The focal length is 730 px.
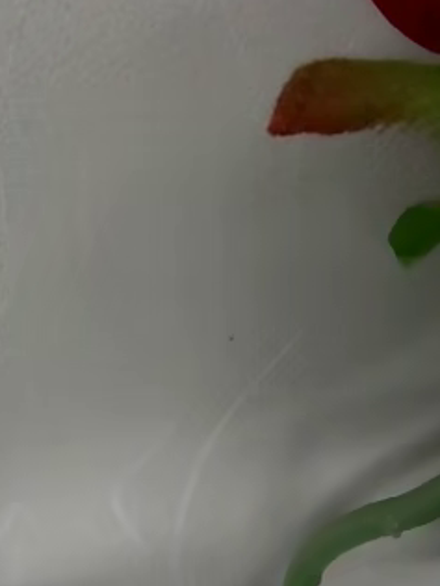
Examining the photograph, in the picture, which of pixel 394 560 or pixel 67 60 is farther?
pixel 394 560

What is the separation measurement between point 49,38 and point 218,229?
0.029 metres

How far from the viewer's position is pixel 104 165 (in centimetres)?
8.7

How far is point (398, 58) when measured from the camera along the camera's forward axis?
0.085m

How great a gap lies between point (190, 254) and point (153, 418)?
25 mm

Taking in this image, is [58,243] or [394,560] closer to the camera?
[58,243]

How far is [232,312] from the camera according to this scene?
0.096 metres

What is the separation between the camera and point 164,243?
92 millimetres

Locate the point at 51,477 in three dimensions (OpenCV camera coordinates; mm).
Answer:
(-25, 27, 105)

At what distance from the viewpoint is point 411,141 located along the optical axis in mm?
89

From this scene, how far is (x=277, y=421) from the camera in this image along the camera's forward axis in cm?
10.4

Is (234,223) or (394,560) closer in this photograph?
(234,223)

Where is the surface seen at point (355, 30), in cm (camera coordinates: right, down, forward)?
(1.5, -3.0, 8.3)

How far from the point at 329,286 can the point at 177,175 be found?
25 millimetres

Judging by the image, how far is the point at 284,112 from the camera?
3.40 inches

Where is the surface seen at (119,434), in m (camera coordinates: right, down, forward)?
(-0.014, 0.020, 0.103)

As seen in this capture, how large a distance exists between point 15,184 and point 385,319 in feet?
0.166

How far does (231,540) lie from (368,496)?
0.073ft

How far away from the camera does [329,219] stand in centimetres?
9.2

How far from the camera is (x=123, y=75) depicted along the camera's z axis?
8.3 cm

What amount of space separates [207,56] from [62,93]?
17mm
